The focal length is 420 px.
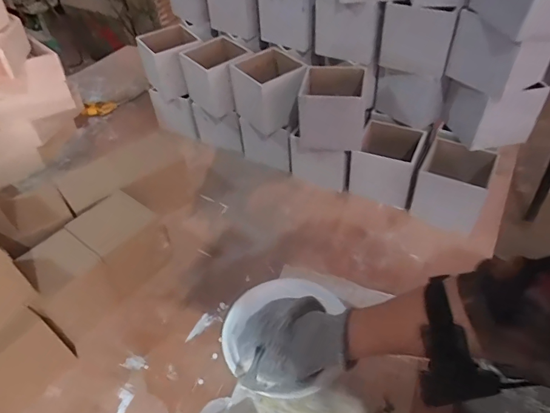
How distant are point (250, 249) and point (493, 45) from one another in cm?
50.3

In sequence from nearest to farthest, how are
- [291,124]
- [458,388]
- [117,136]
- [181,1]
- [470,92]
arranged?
[458,388], [470,92], [291,124], [181,1], [117,136]

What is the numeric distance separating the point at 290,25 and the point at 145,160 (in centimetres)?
38.5

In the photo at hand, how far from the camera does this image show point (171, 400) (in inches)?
22.85

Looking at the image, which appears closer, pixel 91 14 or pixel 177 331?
pixel 177 331

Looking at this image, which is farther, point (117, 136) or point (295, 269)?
point (117, 136)

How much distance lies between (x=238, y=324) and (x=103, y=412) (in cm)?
21.8

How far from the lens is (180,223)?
805mm

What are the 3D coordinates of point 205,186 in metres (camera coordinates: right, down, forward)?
(-0.145, -0.041, 0.882)

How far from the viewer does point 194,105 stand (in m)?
0.933

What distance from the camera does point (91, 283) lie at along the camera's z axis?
0.620m

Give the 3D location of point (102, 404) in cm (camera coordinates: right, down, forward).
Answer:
(-23.7, 27.2, 57.7)

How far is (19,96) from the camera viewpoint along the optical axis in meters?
0.856

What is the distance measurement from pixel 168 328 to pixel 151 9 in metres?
2.140

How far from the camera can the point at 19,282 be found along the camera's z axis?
54.1 cm

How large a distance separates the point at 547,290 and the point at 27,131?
3.106 ft

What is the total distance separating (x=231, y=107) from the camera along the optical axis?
2.848 ft

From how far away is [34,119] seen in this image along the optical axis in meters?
0.875

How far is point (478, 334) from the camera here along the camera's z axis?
1.173ft

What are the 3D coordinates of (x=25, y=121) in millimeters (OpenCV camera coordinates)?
(-521, -178, 876)

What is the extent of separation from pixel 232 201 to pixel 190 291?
0.695 ft

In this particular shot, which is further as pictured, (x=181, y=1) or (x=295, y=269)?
(x=181, y=1)

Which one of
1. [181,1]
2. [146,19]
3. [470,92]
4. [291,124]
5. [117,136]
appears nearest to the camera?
[470,92]
